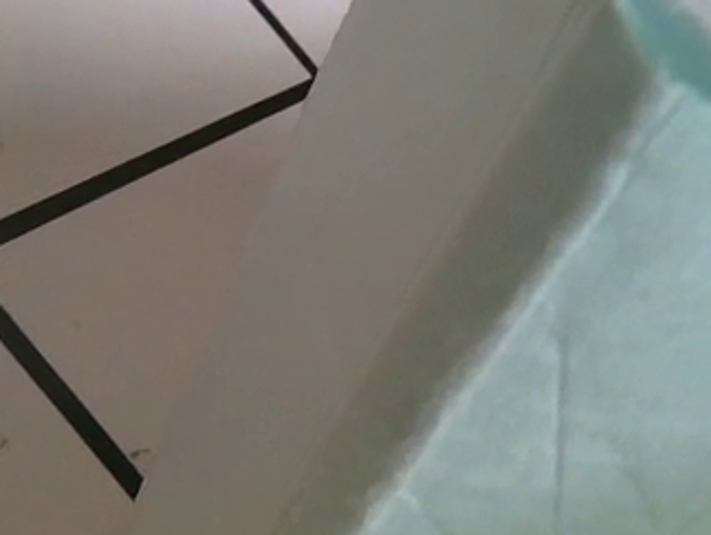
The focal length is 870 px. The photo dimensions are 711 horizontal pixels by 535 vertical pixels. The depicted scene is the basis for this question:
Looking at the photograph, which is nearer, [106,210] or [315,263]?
[315,263]

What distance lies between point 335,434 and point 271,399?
0.015 m

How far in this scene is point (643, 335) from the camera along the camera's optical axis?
0.203ft

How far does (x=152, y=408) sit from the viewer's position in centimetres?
14.0

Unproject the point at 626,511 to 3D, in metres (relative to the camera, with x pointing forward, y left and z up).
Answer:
(0.077, -0.024, -0.022)

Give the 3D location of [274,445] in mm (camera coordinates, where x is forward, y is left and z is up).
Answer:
(77, 7, -16)

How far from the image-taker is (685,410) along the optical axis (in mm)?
70

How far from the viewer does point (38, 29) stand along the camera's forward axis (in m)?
0.168

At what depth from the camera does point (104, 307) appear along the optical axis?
0.145 m

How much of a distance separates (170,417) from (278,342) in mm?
64

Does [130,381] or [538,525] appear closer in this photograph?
[538,525]

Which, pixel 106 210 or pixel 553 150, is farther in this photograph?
pixel 106 210

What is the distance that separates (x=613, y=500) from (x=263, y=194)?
0.117m

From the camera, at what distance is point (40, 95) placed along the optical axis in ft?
0.526

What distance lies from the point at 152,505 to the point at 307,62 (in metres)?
0.125

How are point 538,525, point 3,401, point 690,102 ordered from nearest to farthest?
point 690,102, point 538,525, point 3,401

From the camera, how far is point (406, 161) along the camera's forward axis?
7.1 cm

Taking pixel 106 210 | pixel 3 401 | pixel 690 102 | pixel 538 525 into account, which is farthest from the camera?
pixel 106 210

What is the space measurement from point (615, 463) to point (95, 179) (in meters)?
0.114

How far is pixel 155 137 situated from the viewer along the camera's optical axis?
0.170 m

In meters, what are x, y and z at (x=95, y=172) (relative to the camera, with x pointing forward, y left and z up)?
(0.158, 0.047, 0.017)

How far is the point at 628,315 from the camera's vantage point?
0.197ft

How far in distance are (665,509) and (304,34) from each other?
0.522ft
